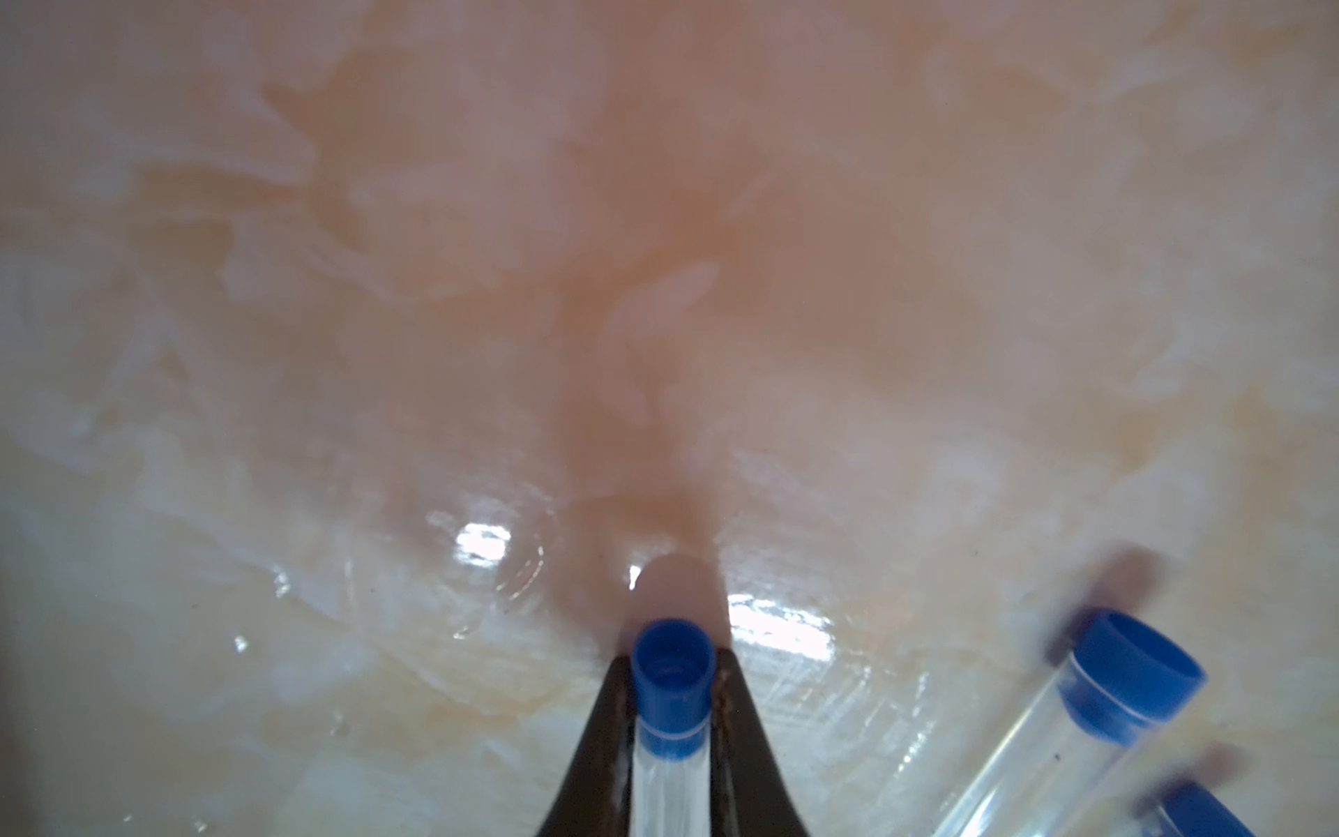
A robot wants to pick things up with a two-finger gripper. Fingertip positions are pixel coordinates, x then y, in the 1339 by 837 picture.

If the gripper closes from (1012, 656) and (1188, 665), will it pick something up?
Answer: Yes

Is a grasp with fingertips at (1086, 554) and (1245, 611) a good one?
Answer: No

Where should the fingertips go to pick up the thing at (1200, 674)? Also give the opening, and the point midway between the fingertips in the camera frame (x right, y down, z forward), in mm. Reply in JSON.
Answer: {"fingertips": [[1012, 693], [1196, 626]], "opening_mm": 35, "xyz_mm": [88, 47, 93]}

